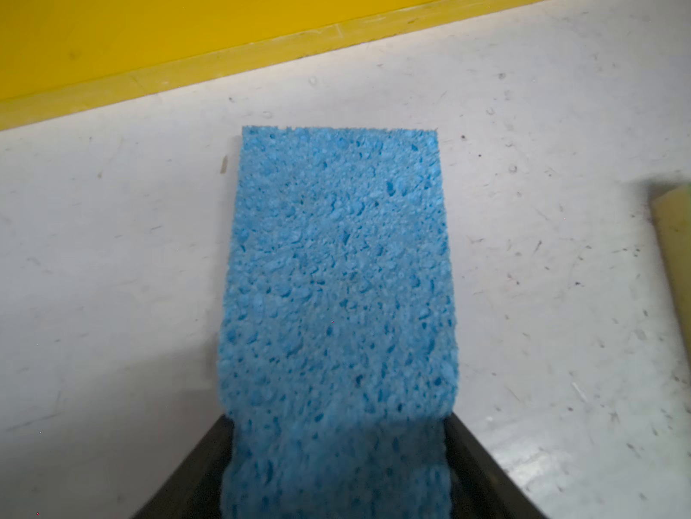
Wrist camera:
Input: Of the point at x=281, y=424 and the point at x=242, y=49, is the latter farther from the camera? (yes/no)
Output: yes
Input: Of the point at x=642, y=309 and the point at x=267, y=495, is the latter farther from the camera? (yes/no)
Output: no
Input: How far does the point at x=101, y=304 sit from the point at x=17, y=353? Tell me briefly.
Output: The 3D distance between the point at x=17, y=353 and the point at x=101, y=304 comes to 3.0 cm.
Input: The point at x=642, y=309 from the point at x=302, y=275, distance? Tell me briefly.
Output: The Euclidean distance from the point at x=642, y=309 to the point at x=302, y=275 measures 13.2 cm.
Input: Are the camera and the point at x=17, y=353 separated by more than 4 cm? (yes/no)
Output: yes
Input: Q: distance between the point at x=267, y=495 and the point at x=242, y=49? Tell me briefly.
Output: The point at x=267, y=495 and the point at x=242, y=49 are 15.5 cm apart.
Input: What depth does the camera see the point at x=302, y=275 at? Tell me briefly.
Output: The point at x=302, y=275 lies at roughly 9.5 cm from the camera.
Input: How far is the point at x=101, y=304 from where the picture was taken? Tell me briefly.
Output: The camera is separated from the point at x=101, y=304 by 10.4 cm.
